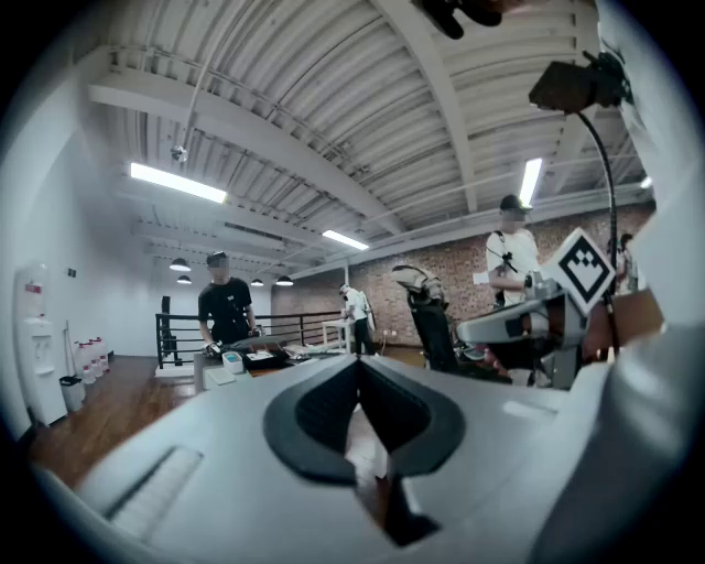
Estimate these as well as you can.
depth of the point at [434, 133]
Give it in m. Tell me briefly. 1.48 meters from the camera.
Which of the point at [240, 263] or the point at [469, 188] is the shorter distance from the camera? Answer in a sentence. That would be the point at [469, 188].
What distance is the point at [468, 180] from the camera at in m? Tell me briefly. Looks like 1.87 meters.
Would the point at [426, 295] be farther from the viewpoint than the point at [445, 184]? no
distance camera the point at [217, 218]
Give it in m. Tell me briefly. Roughly 2.33 meters from the viewpoint.
Estimate the real-world distance between the point at [217, 218] and the point at [445, 184]. Give it in m. Tell me briefly. About 3.93 meters, straight-line.
